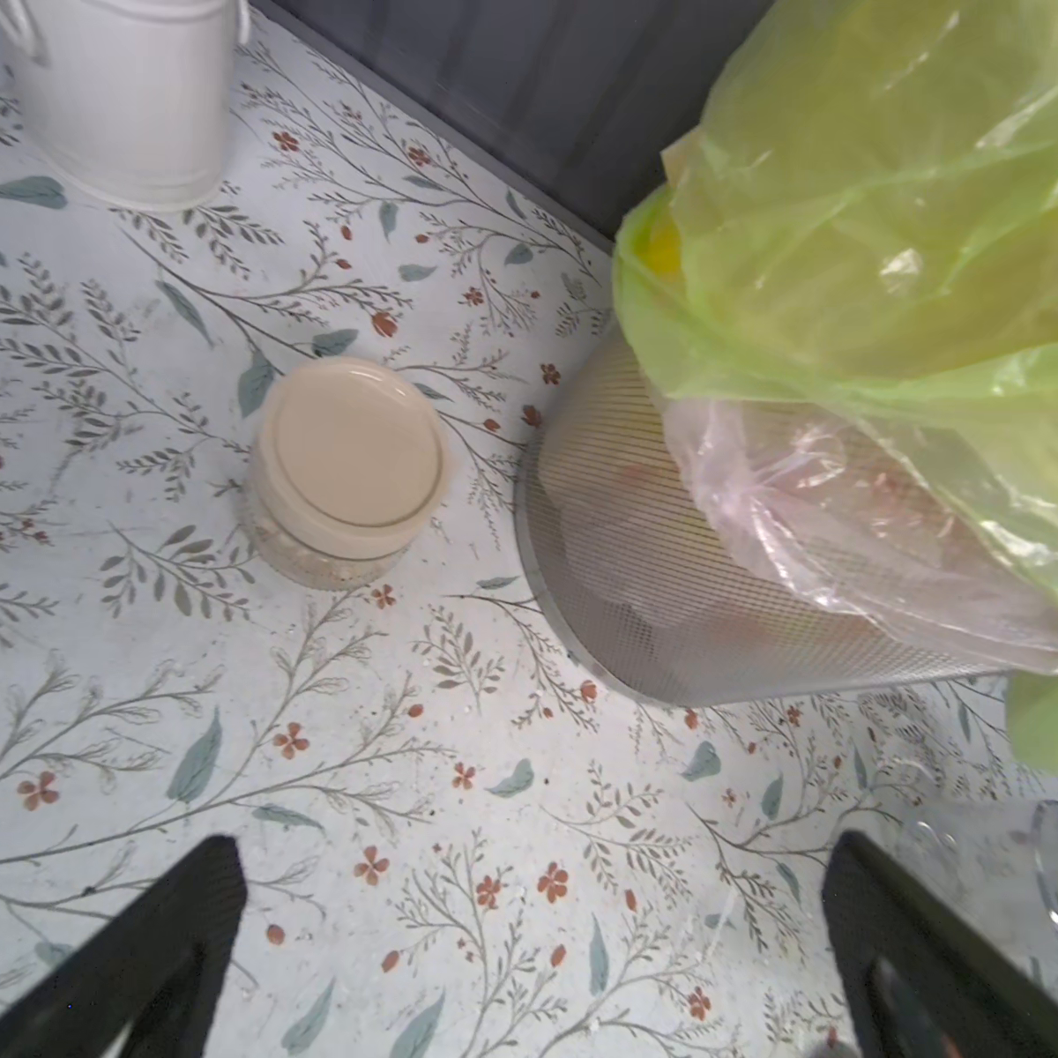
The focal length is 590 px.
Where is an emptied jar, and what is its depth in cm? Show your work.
Position in the image: (352, 460)
Edges: (251, 450), (440, 501)
Apparent size = √((440 - 251)² + (501 - 450)²) = 196 px
True size ≈ 7.4 cm
Distance from the camera = focal length · true size / apparent size = 590 · 7.4 / 196 = 22.3 cm
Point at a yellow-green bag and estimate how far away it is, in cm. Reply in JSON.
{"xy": [964, 236], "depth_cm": 12.5}
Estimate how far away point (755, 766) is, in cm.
38.7
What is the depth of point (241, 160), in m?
0.349
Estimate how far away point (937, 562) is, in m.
0.167
